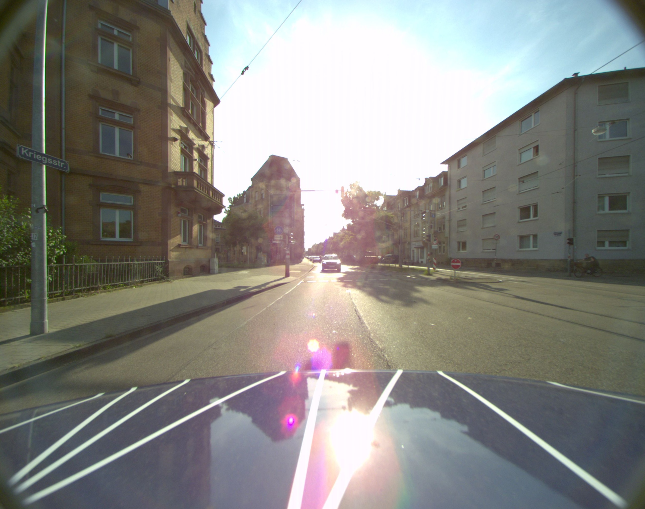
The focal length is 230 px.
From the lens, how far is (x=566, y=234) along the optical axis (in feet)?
61.0

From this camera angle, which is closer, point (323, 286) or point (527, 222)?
point (323, 286)

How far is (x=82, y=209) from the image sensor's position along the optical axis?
30.6 ft

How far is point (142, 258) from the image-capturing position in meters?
10.5

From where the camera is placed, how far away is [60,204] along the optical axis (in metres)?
8.88

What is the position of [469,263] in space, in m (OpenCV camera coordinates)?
(18.94, 0.87, 29.42)

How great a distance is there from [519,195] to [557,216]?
4.35 m

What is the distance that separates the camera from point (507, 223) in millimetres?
23900

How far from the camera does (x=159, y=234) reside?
1082cm

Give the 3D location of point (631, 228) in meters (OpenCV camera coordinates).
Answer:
(23.83, -2.19, 17.56)

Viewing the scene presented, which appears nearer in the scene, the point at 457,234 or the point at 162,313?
the point at 162,313

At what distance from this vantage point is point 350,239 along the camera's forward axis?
43178 millimetres

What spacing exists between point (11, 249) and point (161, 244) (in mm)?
5864

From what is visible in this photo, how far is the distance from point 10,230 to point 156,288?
478 centimetres

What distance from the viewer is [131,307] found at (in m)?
6.36

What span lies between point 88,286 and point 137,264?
2.00m

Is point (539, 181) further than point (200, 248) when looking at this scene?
Yes

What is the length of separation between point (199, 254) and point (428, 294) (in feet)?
43.4

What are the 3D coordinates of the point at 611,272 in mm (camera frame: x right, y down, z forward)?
(22752, 1188, 17892)

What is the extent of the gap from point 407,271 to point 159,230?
17.9 m

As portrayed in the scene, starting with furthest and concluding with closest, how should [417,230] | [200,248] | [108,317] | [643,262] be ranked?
[417,230] → [643,262] → [200,248] → [108,317]

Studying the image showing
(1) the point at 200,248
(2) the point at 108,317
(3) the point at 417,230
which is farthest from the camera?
(3) the point at 417,230

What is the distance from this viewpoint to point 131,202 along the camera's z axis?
10.4 metres
